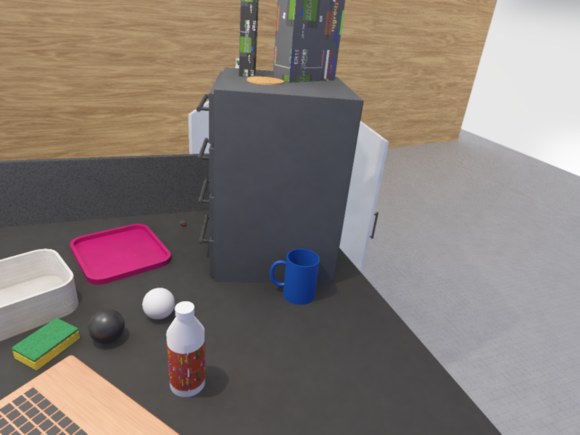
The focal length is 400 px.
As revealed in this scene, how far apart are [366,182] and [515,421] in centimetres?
113.6

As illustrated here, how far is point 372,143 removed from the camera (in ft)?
6.093

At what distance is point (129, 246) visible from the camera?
1123 millimetres

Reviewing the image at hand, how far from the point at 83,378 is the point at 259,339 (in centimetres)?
33.3

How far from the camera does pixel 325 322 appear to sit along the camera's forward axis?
92.0 centimetres

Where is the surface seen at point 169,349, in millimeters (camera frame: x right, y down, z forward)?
(-202, 222, 678)

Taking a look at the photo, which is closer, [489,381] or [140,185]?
[140,185]

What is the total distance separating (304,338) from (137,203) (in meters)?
0.807

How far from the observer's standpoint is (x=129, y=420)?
2.148ft

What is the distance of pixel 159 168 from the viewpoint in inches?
53.00

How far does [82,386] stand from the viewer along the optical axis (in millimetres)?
703

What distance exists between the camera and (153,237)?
3.788 ft

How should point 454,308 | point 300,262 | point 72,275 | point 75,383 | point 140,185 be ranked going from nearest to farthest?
1. point 75,383
2. point 72,275
3. point 300,262
4. point 140,185
5. point 454,308

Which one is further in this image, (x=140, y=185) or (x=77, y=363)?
(x=140, y=185)

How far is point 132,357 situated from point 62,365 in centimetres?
11.9

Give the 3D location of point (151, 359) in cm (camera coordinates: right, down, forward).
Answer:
(-26.9, 27.6, 78.3)

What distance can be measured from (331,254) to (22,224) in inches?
38.83

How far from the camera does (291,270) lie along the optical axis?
93.3 centimetres

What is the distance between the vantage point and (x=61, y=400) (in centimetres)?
67.6

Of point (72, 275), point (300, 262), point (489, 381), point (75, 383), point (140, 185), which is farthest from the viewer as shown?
point (489, 381)

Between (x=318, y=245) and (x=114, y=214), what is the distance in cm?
76.6

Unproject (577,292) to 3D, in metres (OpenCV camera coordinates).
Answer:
(1.671, 0.436, 2.350)

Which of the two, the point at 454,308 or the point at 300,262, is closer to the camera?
the point at 300,262
